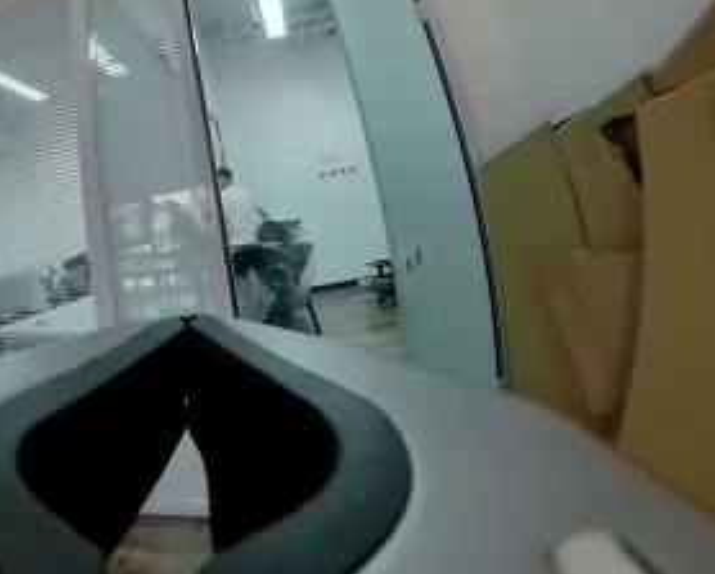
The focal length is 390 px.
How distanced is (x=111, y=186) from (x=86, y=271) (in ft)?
1.057

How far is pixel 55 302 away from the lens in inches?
45.56

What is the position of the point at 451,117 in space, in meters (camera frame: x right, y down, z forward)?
(0.340, -0.532, 1.272)

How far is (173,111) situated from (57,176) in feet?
1.674

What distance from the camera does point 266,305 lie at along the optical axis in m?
2.284

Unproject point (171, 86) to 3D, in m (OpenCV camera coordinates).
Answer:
(-0.604, -0.657, 1.078)

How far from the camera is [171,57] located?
1.055m

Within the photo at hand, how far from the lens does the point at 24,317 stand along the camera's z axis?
45.31 inches

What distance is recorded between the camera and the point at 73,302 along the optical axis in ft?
3.832

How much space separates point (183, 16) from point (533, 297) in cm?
138.0

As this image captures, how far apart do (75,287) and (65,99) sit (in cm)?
71.5

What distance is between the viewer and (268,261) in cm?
224.6

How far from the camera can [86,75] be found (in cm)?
100.2

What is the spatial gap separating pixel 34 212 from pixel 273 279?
1.384m

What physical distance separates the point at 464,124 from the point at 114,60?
126.0cm

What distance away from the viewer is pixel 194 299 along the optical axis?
1235 millimetres

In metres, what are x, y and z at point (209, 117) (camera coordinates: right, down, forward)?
(-0.481, -0.561, 1.164)

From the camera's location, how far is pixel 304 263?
2.363 meters
